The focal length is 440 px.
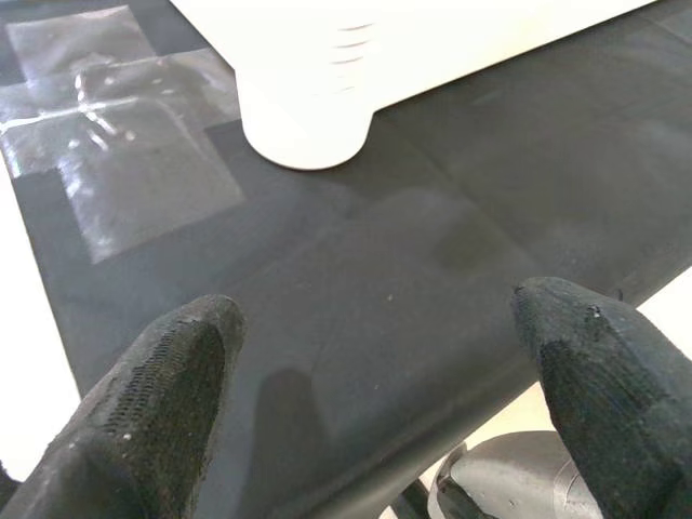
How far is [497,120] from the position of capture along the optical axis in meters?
0.273

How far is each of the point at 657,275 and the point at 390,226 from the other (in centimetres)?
14.0

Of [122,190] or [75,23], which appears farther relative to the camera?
[75,23]

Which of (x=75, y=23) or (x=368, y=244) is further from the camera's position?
(x=75, y=23)

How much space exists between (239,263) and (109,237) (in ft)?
0.187

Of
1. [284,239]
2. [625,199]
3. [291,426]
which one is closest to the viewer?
[291,426]

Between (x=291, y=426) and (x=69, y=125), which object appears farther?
(x=69, y=125)

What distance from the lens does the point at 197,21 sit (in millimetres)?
246

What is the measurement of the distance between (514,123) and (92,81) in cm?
25.1

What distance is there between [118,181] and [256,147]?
0.221ft

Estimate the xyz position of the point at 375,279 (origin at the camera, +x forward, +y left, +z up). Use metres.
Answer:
(0.194, -0.010, -0.009)

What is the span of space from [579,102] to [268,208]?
23.0cm

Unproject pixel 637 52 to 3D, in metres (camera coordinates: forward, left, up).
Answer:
(0.345, -0.226, 0.164)

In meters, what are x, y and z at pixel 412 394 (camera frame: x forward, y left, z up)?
(0.168, -0.023, -0.052)

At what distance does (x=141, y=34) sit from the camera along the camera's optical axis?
0.274m

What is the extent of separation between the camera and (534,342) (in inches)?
3.43

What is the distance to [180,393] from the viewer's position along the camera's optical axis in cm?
6.8

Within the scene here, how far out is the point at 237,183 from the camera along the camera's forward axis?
0.701 feet

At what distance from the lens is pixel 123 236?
0.188m

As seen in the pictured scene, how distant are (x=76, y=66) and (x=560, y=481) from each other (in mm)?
404

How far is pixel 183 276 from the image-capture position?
0.591 feet

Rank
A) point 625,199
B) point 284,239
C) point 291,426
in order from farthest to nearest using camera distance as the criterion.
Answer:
point 625,199, point 284,239, point 291,426

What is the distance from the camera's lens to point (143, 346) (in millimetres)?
73
